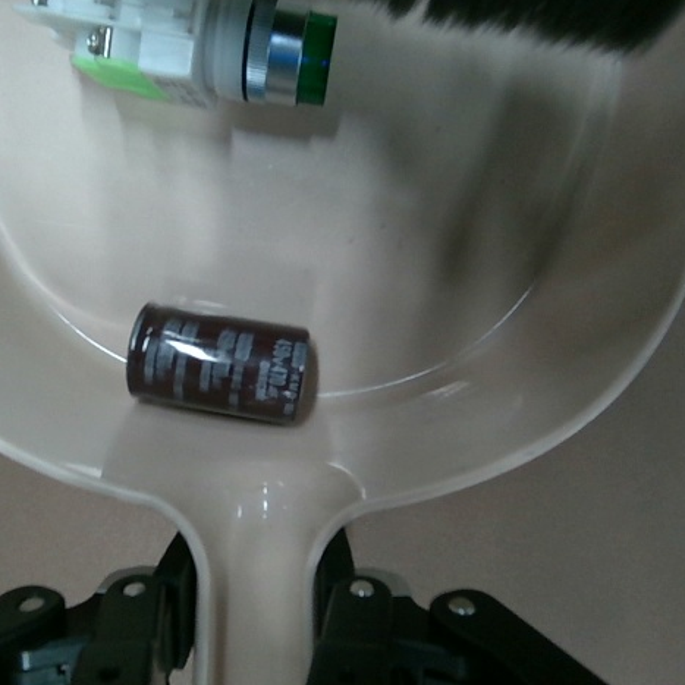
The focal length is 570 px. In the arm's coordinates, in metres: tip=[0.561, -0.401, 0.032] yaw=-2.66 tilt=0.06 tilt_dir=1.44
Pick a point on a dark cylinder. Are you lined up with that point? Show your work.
Dark cylinder: at (220, 363)
Where the gripper would land: (262, 565)
Error right in the image ≈ -0.013 m
Error up in the image ≈ 0.057 m
Image right, in the arm's axes = (cos(yaw), sin(yaw)) = (cos(-2.66), sin(-2.66)) = (-0.886, -0.463)
Image up, in the arm's axes = (-sin(yaw), cos(yaw)) = (0.463, -0.886)
Move = error right * image right + error up * image up = -0.013 * (-0.886, -0.463) + 0.057 * (0.463, -0.886) = (0.038, -0.044) m
Goal = tip + move = (0.561, -0.401) + (0.038, -0.044) = (0.599, -0.445) m
Distance to move = sqrt(0.038^2 + (-0.044)^2) = 0.058 m
Lined up (within 0.02 m)? 0.058 >= 0.02, so no
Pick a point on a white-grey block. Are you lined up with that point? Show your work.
White-grey block: at (184, 46)
Where the gripper would land: (262, 565)
Error right in the image ≈ -0.018 m
Error up in the image ≈ 0.146 m
Image right, in the arm's axes = (cos(yaw), sin(yaw)) = (cos(-2.66), sin(-2.66)) = (-0.886, -0.463)
Image up, in the arm's axes = (-sin(yaw), cos(yaw)) = (0.463, -0.886)
Move = error right * image right + error up * image up = -0.018 * (-0.886, -0.463) + 0.146 * (0.463, -0.886) = (0.084, -0.121) m
Goal = tip + move = (0.561, -0.401) + (0.084, -0.121) = (0.645, -0.522) m
Distance to move = sqrt(0.084^2 + (-0.121)^2) = 0.147 m
Lined up (within 0.02 m)? 0.147 >= 0.02, so no
